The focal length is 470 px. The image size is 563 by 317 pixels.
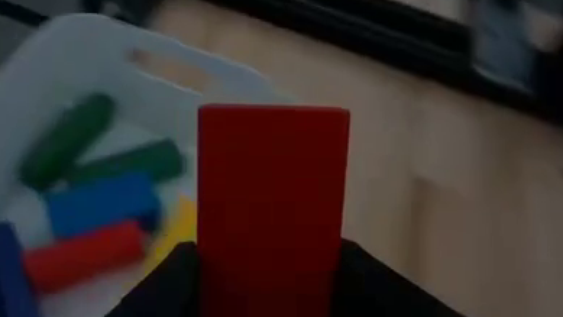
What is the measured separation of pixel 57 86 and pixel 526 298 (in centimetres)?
33.0

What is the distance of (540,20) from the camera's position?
1.649 ft

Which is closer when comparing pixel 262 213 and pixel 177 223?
pixel 262 213

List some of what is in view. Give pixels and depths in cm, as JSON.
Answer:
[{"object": "long red rectangular bar", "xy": [272, 242], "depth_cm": 9.4}]

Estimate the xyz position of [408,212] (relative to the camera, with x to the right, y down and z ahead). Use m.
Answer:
(0.089, 0.039, 0.344)

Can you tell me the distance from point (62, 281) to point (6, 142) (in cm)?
8.7

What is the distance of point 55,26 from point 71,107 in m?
0.053

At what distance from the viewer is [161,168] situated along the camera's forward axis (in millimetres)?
288

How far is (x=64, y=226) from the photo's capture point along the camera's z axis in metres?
0.244

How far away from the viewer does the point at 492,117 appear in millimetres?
429

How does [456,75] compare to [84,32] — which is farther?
[456,75]

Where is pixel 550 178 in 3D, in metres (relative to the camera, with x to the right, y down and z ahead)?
(0.213, 0.017, 0.397)

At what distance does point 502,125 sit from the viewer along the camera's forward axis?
42.5cm

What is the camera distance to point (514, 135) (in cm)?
42.0

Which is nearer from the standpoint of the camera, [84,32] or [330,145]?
[330,145]

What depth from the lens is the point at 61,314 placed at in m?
0.233

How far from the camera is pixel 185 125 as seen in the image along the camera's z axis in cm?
28.7

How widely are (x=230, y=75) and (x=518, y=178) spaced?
250 millimetres
